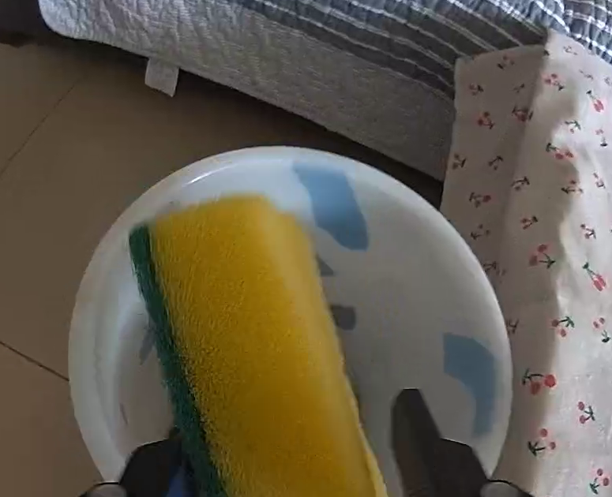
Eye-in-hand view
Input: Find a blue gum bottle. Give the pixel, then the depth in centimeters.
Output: Blue gum bottle not visible
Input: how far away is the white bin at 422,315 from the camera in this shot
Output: About 25.0 cm
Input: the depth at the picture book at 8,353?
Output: Picture book not visible
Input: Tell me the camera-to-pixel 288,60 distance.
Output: About 46.2 cm
